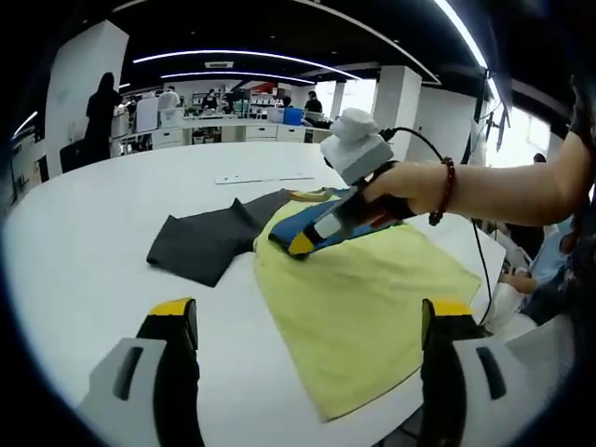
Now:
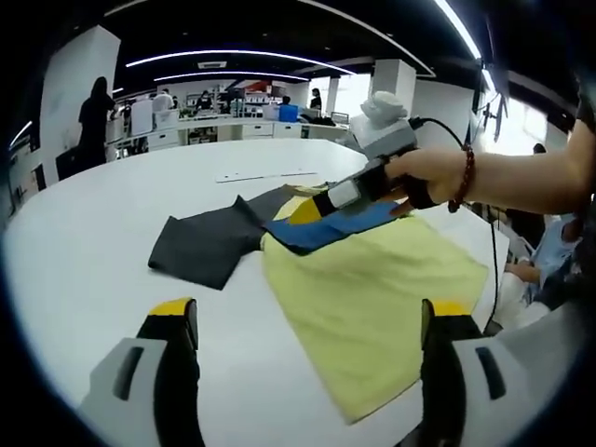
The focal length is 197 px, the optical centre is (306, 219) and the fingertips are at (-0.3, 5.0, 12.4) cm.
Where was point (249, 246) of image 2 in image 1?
[243, 247]
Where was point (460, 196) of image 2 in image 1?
[441, 209]
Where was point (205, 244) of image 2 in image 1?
[201, 243]
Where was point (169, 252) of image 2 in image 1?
[167, 250]
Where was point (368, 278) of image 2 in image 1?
[356, 284]
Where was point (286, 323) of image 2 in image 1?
[272, 323]
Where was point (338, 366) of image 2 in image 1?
[319, 366]
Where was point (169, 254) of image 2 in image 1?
[167, 252]
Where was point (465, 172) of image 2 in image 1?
[446, 185]
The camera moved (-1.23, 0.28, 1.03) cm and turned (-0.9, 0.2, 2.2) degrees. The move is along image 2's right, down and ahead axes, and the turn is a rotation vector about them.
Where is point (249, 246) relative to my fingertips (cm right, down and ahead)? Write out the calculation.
Same point in image 1: (243, 247)
Lens distortion: small
Without the rotation = (243, 247) rotated by (0.9, -0.2, -2.2) degrees = (243, 246)
Disparity in x = 243 - 249 = -6 px, too small to triangulate
Depth ≈ 26.8 cm
Right of the camera ≈ -8.0 cm
Down from the camera ≈ 3.8 cm
From the fingertips = (right, down, depth) - fingertips = (-8.0, 3.8, 26.8) - (-0.3, 5.0, 12.4) = (-7.7, -1.2, 14.4) cm
If I closed now, would that point be between the fingertips? no
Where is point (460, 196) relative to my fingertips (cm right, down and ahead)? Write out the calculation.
Same point in image 1: (441, 209)
Lens distortion: too large to triangulate
Depth ≈ 15.2 cm
Right of the camera ≈ 15.3 cm
Down from the camera ≈ -2.2 cm
From the fingertips = (right, down, depth) - fingertips = (15.3, -2.2, 15.2) - (-0.3, 5.0, 12.4) = (15.6, -7.2, 2.8) cm
If I closed now, would that point be between the fingertips? no
